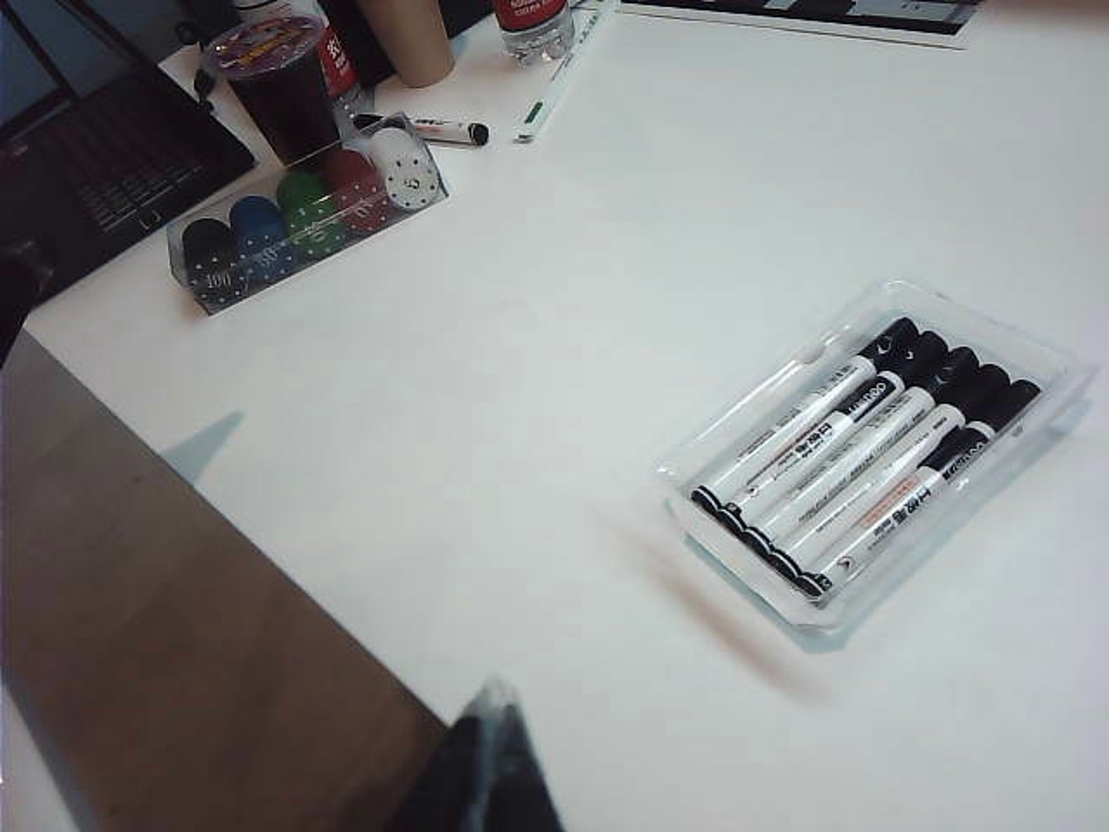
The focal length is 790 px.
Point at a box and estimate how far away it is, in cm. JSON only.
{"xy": [815, 624], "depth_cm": 31.2}
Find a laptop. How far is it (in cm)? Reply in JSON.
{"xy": [104, 172], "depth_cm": 75.7}
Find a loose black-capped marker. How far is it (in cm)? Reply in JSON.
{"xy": [425, 129], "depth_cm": 65.9}
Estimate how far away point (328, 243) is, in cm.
59.2
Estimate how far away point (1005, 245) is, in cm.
42.6
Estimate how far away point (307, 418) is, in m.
0.49
